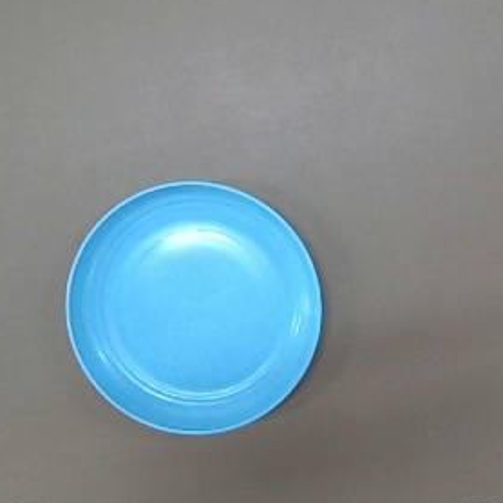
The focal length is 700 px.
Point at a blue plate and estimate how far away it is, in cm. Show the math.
Pixel: (192, 295)
Edge pixels: (67, 308), (321, 308)
Apparent span = 321 - 67 = 254 px
Actual span ~ 19.8 cm
Distance = focal length * actual span / apparent span = 700 * 19.8 / 254 = 54.6 cm
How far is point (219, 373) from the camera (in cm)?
56.3
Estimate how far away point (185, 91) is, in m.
0.55
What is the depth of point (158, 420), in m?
0.56
